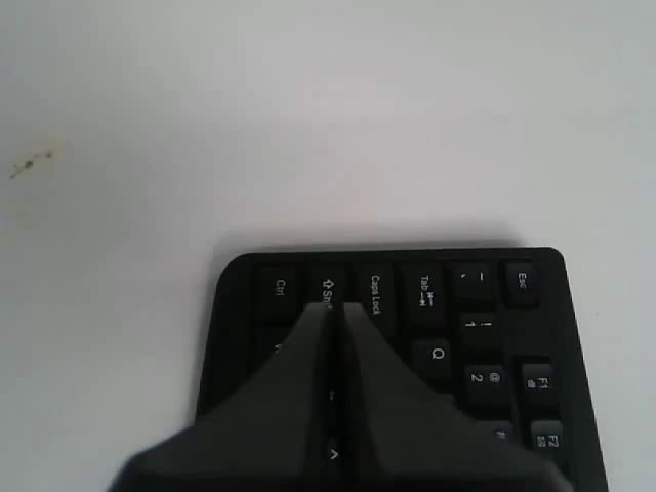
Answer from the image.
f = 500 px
Prompt: distance left right from fingers to the keyboard near (x=479, y=320), in inches?
Response: 2.2 inches to the right.

Prompt: Give the depth of the keyboard near (x=479, y=320) relative to the camera. Measure in inches.
Response: About 7.5 inches.

